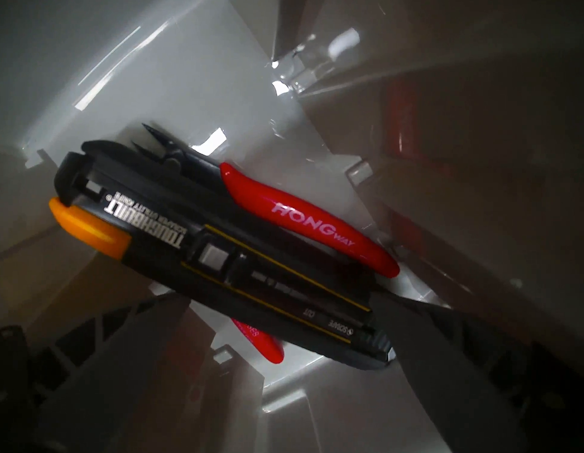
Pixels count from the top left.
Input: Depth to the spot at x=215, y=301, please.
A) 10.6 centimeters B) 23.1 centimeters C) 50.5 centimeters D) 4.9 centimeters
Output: A
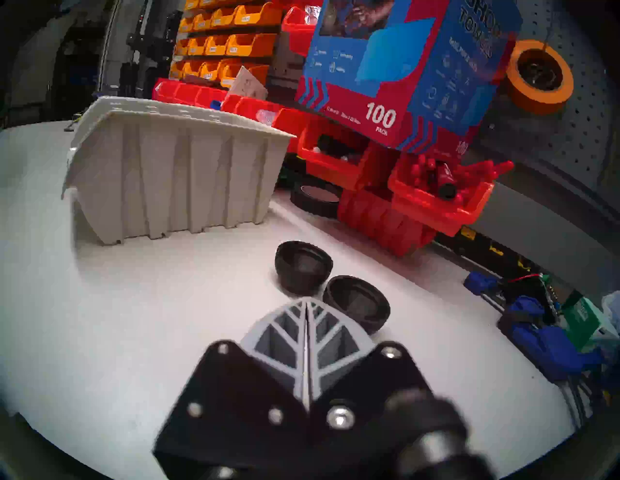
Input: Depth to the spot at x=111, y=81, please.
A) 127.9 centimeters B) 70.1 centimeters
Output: A
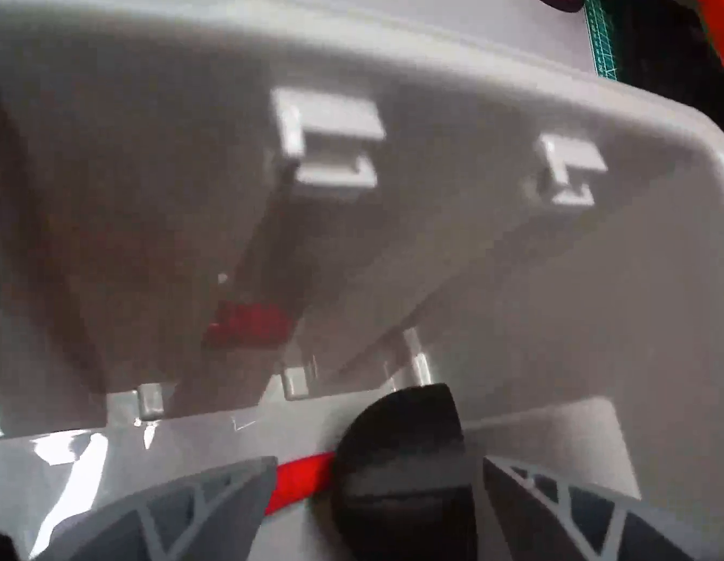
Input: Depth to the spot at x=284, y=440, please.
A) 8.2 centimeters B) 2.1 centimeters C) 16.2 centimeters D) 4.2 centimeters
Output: C
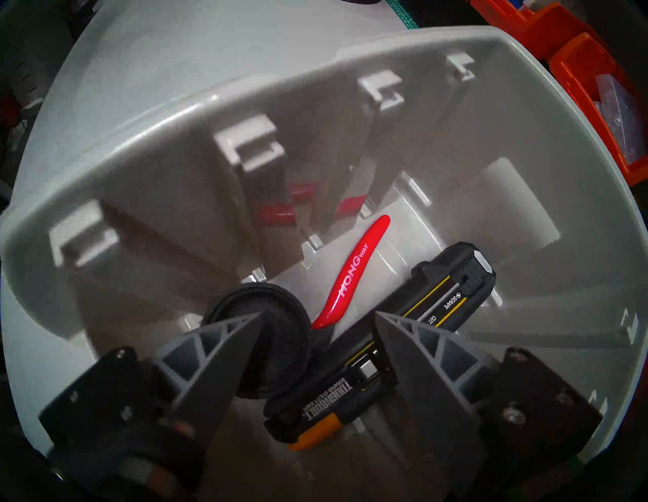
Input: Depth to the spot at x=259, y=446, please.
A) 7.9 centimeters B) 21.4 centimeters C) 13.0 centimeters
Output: C
